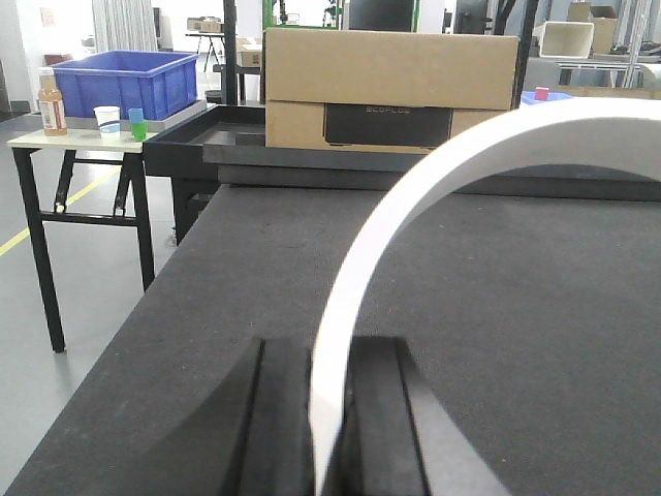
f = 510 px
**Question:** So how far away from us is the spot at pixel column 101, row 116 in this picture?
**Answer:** about 59.9 inches

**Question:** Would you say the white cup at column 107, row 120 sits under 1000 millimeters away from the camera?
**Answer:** no

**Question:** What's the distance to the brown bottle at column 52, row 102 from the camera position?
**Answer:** about 60.0 inches

